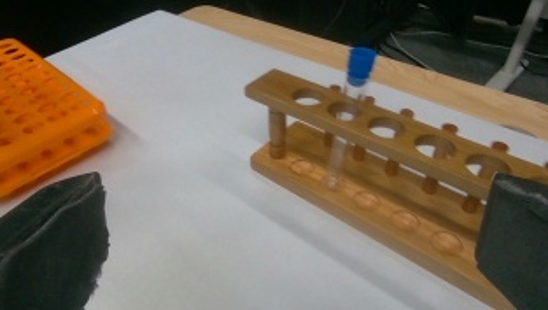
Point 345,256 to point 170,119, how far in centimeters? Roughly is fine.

24

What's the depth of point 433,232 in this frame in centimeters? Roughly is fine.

27

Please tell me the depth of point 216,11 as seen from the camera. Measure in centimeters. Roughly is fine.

68

